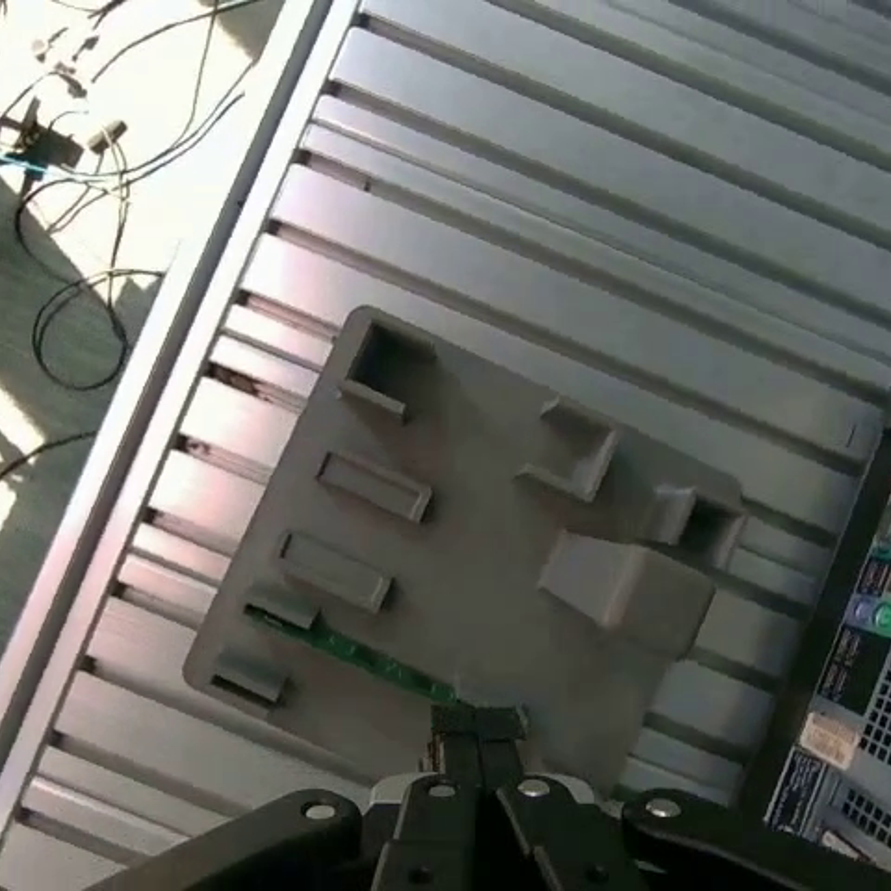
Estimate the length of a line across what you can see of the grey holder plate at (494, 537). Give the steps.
Real span ≈ 21.7 cm
Edges: (265, 490), (660, 676)
Span in the image = √((660 - 265)² + (676 - 490)²) = 437 px
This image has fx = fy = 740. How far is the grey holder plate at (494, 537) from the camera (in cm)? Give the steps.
Depth = focal length · real span / span in the image = 740 · 21.7 / 437 = 36.7 cm
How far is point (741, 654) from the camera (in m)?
0.371
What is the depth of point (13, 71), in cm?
118.9
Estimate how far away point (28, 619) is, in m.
0.362
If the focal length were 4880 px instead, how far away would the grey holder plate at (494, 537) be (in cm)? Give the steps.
Depth = focal length · real span / span in the image = 4880 · 21.7 / 437 = 242.3 cm
